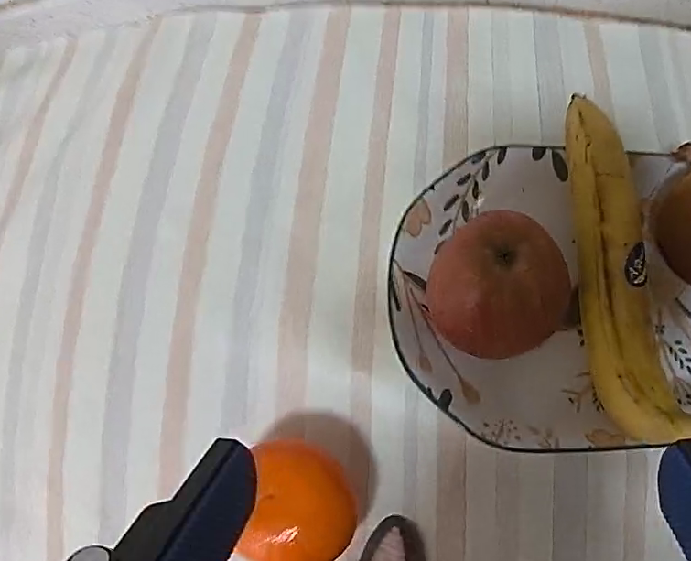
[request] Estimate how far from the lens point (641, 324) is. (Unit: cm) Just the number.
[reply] 22.6
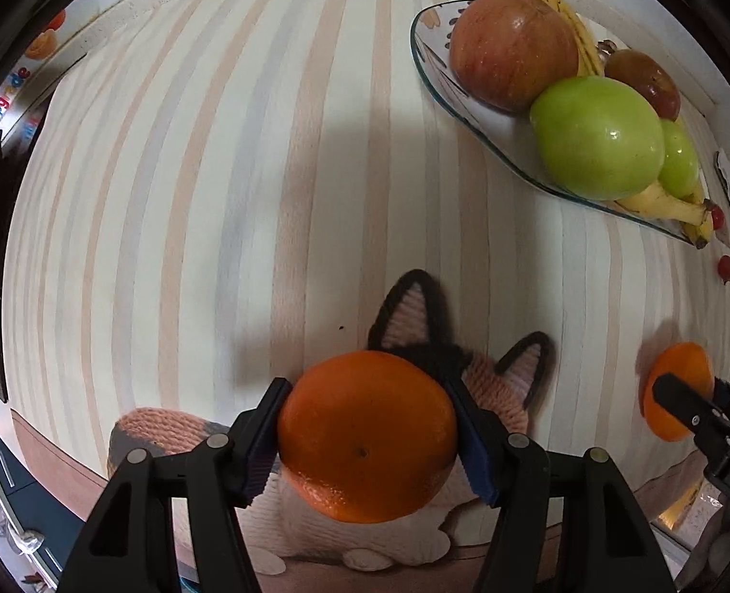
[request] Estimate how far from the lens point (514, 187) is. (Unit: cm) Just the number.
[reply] 12.7
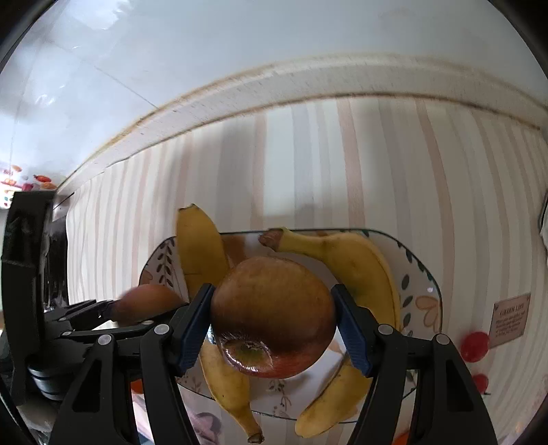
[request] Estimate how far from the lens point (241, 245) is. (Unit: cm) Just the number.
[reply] 15.7
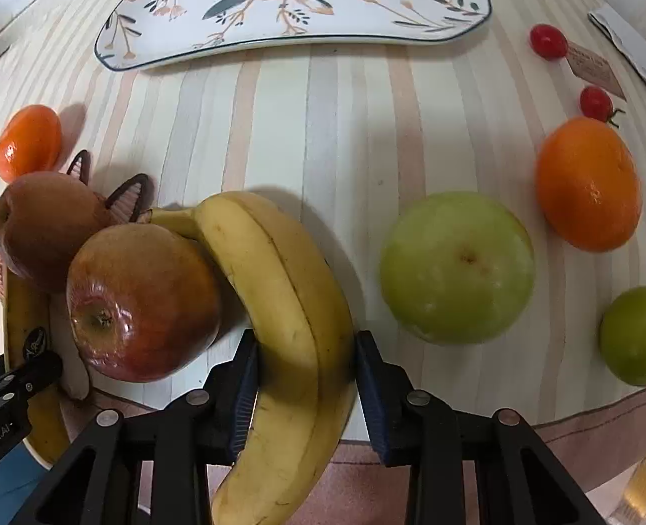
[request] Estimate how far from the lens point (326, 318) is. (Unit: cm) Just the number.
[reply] 9.8
